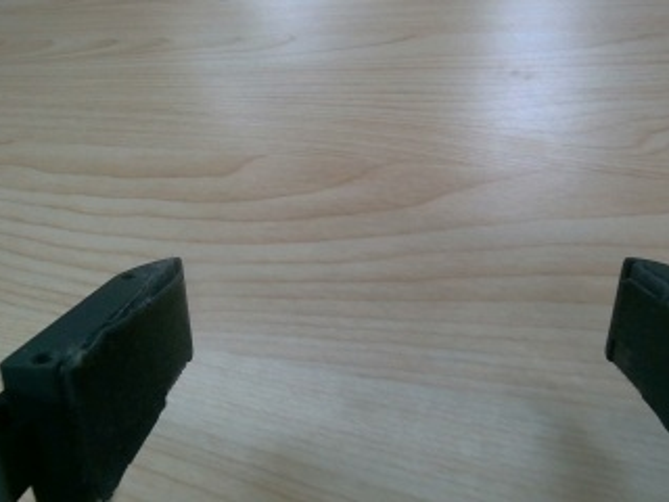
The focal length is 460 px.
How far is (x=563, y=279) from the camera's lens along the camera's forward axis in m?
0.132

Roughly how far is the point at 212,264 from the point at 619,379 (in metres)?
0.128

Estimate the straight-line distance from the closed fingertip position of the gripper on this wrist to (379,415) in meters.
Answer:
0.037

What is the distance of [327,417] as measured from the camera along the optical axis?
0.120 m

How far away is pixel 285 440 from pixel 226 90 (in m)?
0.174

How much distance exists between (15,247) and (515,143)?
198mm

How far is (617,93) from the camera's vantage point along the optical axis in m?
0.178

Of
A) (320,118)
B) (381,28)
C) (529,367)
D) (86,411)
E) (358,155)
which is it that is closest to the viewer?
(86,411)

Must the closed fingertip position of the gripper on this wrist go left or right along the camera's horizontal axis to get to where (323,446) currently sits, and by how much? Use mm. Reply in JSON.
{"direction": "left", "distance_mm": 18}

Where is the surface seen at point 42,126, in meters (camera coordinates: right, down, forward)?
(-0.147, -0.063, 0.238)

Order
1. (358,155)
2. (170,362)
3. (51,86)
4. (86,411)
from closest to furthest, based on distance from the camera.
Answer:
(86,411) → (170,362) → (358,155) → (51,86)

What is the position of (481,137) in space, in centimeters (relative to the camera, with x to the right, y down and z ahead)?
(5.8, -4.5, 17.6)

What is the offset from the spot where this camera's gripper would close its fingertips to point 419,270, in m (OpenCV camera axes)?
(0.012, 0.000, 0.031)

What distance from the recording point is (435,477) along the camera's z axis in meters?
0.106

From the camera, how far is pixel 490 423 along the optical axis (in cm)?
11.1

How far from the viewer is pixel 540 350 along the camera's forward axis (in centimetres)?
12.0

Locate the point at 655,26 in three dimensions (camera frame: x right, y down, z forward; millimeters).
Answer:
(150, -105, 202)

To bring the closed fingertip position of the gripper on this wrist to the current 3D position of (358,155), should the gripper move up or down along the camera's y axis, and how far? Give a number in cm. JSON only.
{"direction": "up", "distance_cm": 4.4}

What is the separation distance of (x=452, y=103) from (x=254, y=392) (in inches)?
5.55

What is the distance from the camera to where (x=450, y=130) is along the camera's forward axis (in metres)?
0.181

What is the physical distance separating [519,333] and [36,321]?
0.156 meters

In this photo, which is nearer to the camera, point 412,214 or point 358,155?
point 412,214

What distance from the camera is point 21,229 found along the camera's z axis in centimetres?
19.0

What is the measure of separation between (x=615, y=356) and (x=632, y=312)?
11 mm

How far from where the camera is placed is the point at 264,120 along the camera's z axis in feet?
0.680

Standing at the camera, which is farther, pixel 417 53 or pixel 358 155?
pixel 417 53

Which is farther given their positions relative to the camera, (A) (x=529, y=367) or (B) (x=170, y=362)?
(A) (x=529, y=367)
